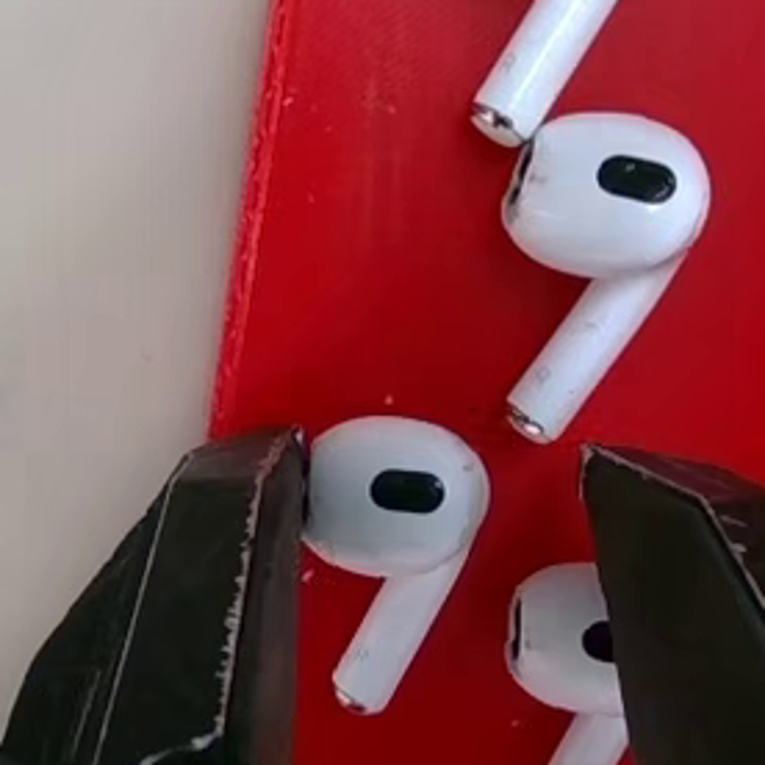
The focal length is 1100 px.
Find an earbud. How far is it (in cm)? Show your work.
Location: (611, 192)
Opposite edges: (505, 224), (646, 312)
Apparent span = √((646 − 505)² + (312 − 224)²) = 166 px
True span ≈ 1.5 cm
Depth = focal length × true span ÷ apparent span = 1100 × 1.5 ÷ 166 = 9.9 cm
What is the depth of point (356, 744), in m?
0.11
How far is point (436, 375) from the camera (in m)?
0.11
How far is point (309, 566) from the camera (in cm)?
11.1
